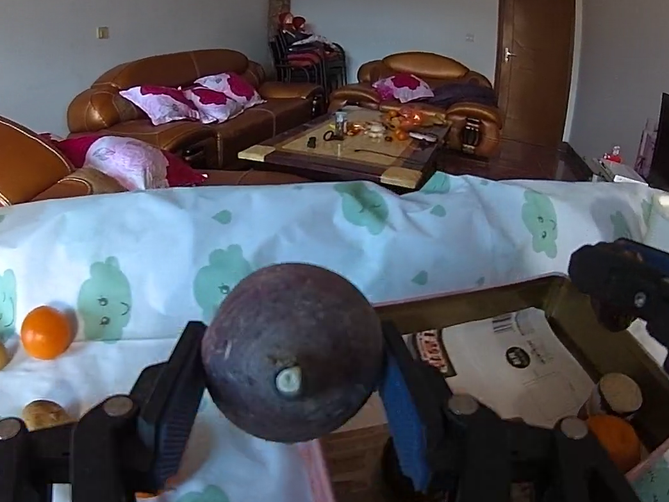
sensor-to-wrinkled fruit seen at 292,349 distance	3.4 inches
the wrinkled fruit seen at 292,349 width	1.7 inches
the wrinkled fruit seen at 292,349 → the small orange seen at 46,334 length	8.4 inches
the small orange seen at 46,334 distance to camera	8.6 inches
